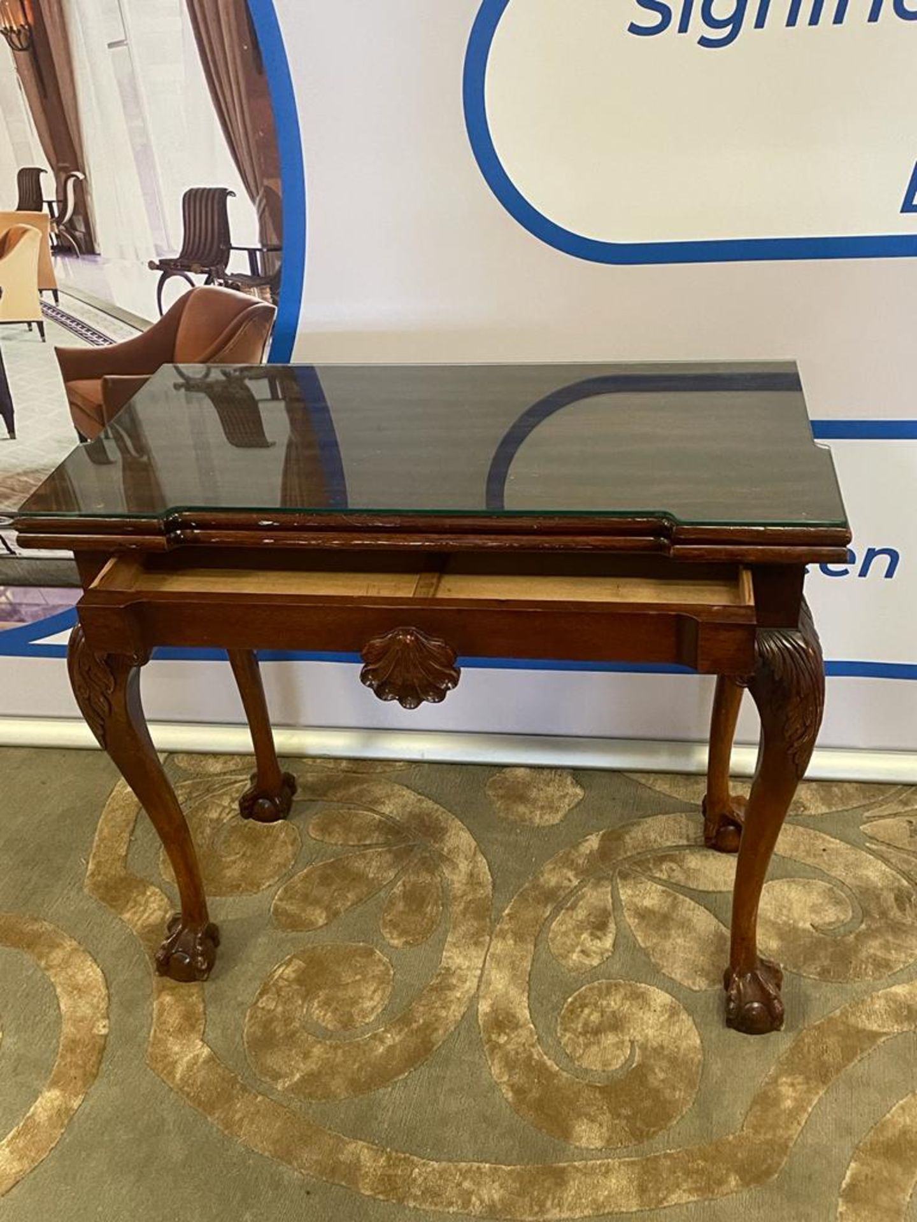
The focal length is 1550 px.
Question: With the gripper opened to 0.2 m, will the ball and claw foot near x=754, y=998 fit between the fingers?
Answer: Yes

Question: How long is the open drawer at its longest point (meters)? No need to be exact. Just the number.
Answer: 0.7

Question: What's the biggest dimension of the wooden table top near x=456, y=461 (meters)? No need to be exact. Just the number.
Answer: 0.9

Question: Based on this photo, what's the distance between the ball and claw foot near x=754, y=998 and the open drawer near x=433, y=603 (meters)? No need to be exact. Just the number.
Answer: 0.7

